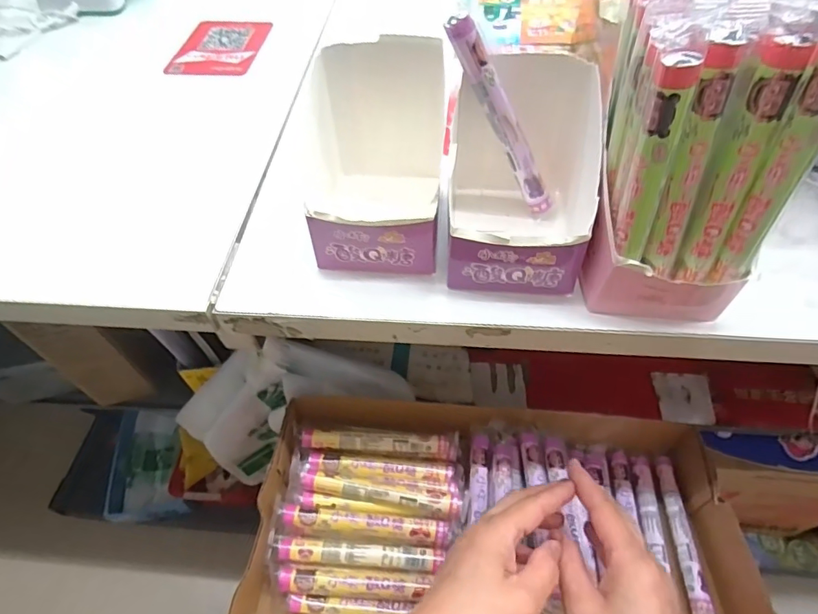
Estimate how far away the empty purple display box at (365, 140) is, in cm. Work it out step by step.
Opposite edges: (382, 35), (368, 271)
Real size ~ 15.8 cm
Size in the image = sqrt((382 - 368)**2 + (271 - 35)**2) = 236 px
Focal length ~ 480 px
Depth = focal length * real size / size in the image = 480 * 15.8 / 236 = 32.1 cm
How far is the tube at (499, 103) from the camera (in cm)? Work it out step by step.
Opposite edges: (454, 15), (544, 210)
Real size ~ 13.8 cm
Size in the image = sqrt((544 - 454)**2 + (210 - 15)**2) = 215 px
Depth = focal length * real size / size in the image = 480 * 13.8 / 215 = 30.8 cm
